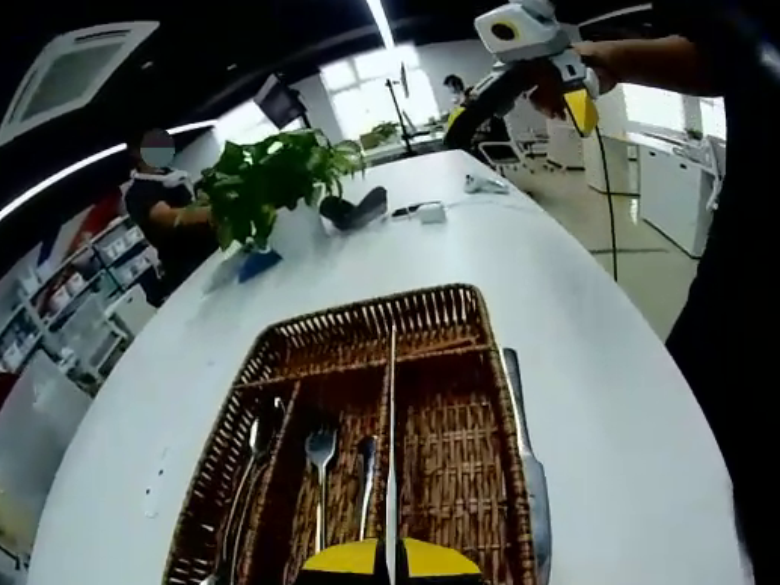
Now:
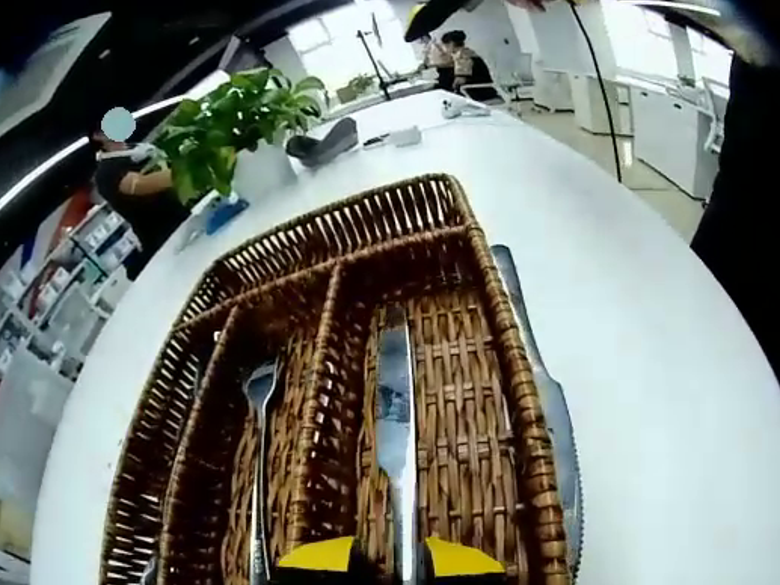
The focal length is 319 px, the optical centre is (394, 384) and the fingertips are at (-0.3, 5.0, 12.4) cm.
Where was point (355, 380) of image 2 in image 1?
[397, 454]
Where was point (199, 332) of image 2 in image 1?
[255, 392]
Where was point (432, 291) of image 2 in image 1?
[456, 389]
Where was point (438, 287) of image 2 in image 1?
[460, 384]
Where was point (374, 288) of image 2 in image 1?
[410, 378]
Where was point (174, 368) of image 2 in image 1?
[233, 421]
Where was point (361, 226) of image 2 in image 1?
[398, 319]
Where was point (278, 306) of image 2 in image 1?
[330, 383]
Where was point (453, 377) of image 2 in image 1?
[468, 456]
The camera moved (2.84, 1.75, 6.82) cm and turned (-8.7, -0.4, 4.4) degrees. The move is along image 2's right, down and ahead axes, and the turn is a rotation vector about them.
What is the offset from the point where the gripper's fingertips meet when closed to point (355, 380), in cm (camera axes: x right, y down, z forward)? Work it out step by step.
Same point in image 1: (397, 454)
Lens distortion: small
Without the rotation = (397, 454) rotated by (8.7, 0.4, -4.4) degrees = (403, 404)
Parallax in x = 403 - 355 = 48 px
Pixels from centre = 403 - 394 = 9 px
Depth = (focal length * move right - pixels from centre * move ahead) / parallax = (319 * 2.84 - 9 * 6.82) / 48 = (905.96 - 61.38) / 48 = 844.58 / 48 = 17.6 cm
Right of the camera = (x - centre x) * depth / focal length = (355 - 394) * 17.6 / 319 = -2.2 cm
Down from the camera = (y - centre y) * depth / focal length = (380 - 384) * 17.6 / 319 = -0.2 cm
From the fingertips = (right, down, depth) - fingertips = (-2.2, -0.2, 17.6) - (-0.3, 5.0, 12.4) = (-1.9, -5.2, 5.2) cm
If I closed now, would that point be between the fingertips? no
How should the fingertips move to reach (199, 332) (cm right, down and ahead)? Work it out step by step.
Same point in image 1: (255, 392)
Lens distortion: too large to triangulate
Depth ~ 22.5 cm
Right of the camera ~ -16.0 cm
Down from the camera ~ -4.3 cm
From the fingertips = (right, down, depth) - fingertips = (-16.0, -4.3, 22.5) - (-0.3, 5.0, 12.4) = (-15.7, -9.3, 10.1) cm
If I closed now, would that point be between the fingertips? no
